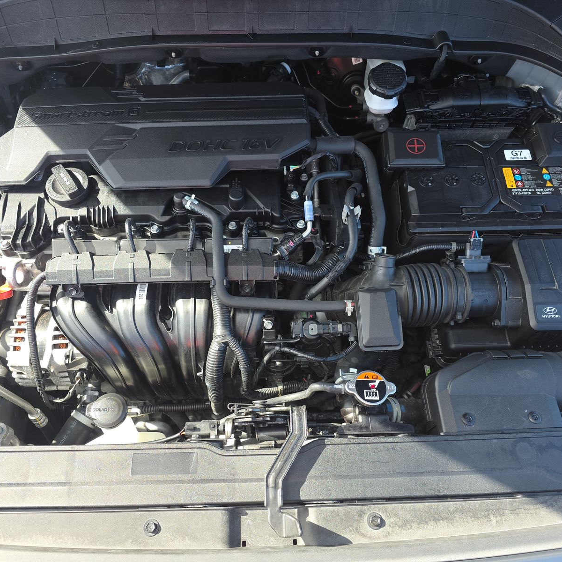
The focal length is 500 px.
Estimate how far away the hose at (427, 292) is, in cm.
70.8
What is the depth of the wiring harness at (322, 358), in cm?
77.4
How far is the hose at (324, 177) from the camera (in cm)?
75.1
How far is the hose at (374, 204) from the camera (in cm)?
77.3
